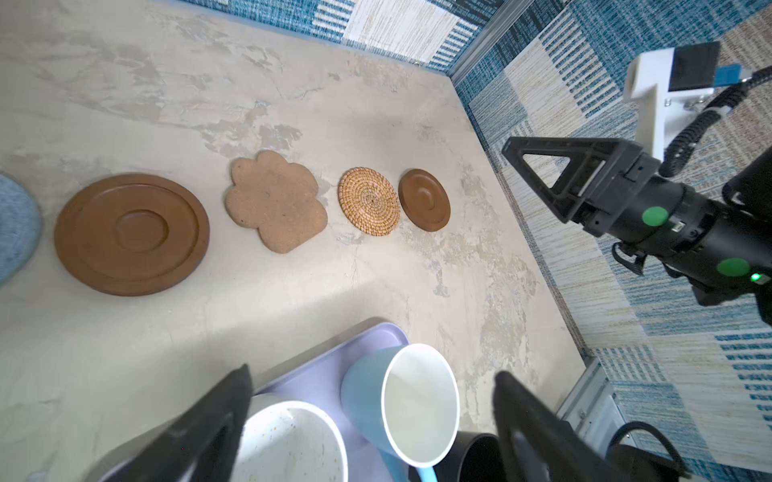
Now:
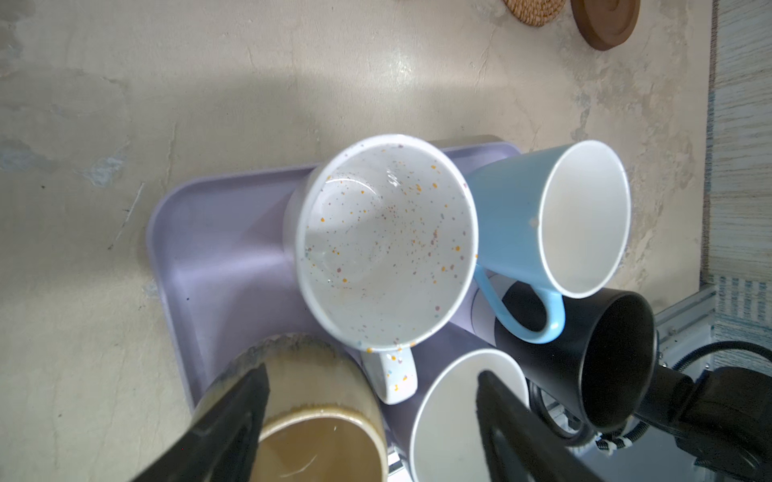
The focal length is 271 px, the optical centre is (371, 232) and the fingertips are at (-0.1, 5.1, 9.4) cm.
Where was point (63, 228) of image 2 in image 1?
out of view
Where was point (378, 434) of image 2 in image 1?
out of view
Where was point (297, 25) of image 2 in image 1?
[208, 299]
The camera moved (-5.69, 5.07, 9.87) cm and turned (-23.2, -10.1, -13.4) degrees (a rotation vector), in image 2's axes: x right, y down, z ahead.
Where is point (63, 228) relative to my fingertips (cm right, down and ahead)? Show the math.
Match in image 1: out of view, so can't triangulate
Depth ≈ 14.9 cm
Right of the camera = (x − centre x) × depth ÷ focal length = (63 − 371) × 14.9 ÷ 271 = -16.9 cm
Down from the camera = (y − centre y) × depth ÷ focal length = (228 − 232) × 14.9 ÷ 271 = -0.2 cm
From the fingertips = (right, down, depth) − fingertips = (-16.9, -0.2, 14.9) − (-0.1, 5.1, 9.4) = (-16.8, -5.3, 5.5) cm
Between the fingers? no
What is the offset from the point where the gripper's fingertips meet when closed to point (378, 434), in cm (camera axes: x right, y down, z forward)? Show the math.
Match in image 1: out of view, so can't triangulate
Depth ≈ 12.9 cm
Right of the camera ≈ 0.4 cm
Down from the camera ≈ 9.0 cm
From the fingertips = (right, down, depth) − fingertips = (0.4, 9.0, 12.9) − (-0.1, 5.1, 9.4) = (0.5, 3.9, 3.5) cm
Between the fingers? no
